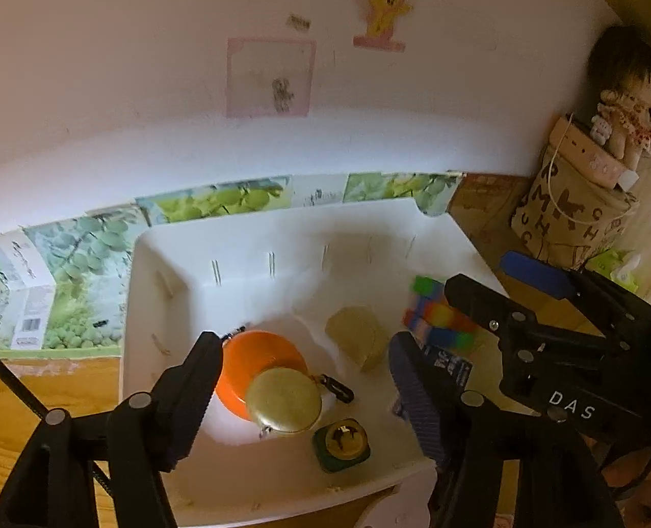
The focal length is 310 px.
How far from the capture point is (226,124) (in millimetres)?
239

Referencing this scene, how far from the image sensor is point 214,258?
0.301 meters

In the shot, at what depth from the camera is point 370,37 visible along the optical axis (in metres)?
0.214

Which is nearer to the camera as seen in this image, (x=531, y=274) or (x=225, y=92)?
(x=531, y=274)

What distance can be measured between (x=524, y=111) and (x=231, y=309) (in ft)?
1.417

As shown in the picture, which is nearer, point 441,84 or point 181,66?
point 181,66

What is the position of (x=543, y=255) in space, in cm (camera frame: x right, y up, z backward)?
(34.4, 1.1, -40.7)

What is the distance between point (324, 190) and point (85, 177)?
24.4 cm

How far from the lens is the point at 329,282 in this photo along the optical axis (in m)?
0.347

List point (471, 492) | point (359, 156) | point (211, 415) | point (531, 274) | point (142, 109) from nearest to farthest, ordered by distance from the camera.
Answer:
point (471, 492) → point (531, 274) → point (142, 109) → point (211, 415) → point (359, 156)

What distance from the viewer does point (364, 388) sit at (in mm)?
269

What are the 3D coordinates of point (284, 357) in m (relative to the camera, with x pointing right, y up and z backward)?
(-0.031, -0.073, -0.238)

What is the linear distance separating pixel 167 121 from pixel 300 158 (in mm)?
129

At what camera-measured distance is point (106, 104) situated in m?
0.184

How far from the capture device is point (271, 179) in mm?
293

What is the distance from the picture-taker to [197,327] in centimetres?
28.7

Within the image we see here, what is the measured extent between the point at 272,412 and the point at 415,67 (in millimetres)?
309

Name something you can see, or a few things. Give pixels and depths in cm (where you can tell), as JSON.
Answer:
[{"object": "white plastic bin", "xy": [159, 273], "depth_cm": 27.6}, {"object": "flat gold metal disc", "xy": [283, 401], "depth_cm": 18.6}, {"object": "round orange plastic case", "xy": [251, 369]}]
